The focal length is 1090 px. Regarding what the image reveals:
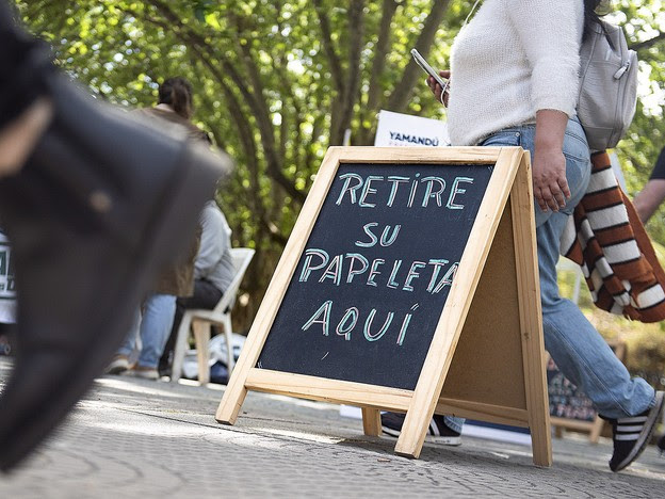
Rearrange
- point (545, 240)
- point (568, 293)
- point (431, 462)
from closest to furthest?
point (431, 462) < point (545, 240) < point (568, 293)

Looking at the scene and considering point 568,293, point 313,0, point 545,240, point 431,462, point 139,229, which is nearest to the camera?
point 139,229

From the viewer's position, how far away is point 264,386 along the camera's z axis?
3.78 m

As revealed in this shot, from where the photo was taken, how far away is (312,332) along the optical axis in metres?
3.87

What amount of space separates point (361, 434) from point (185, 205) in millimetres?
3127

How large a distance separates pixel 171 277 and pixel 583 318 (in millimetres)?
4792

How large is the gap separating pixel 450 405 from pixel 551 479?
659 millimetres

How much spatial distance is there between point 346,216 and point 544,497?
4.79 feet

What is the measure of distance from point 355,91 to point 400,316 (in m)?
8.59

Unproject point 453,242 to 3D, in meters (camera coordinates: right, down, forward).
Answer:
(0.42, -0.02, 3.79)

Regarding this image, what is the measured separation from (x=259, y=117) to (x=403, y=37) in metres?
2.47

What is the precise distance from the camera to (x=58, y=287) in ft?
5.82

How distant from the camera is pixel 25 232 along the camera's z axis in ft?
5.88

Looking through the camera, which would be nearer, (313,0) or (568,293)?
(313,0)

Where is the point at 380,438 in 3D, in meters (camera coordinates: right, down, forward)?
(0.20, 0.79, 4.58)

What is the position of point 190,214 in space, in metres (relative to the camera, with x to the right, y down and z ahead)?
(-0.24, -0.06, 1.86)

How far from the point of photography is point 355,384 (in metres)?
3.66

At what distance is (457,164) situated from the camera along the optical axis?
157 inches

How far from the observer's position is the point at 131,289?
1.79 metres

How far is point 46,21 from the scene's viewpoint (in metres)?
11.9

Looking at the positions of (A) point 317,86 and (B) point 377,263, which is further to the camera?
(A) point 317,86

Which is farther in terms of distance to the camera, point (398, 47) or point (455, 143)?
point (398, 47)

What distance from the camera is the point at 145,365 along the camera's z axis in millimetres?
8968
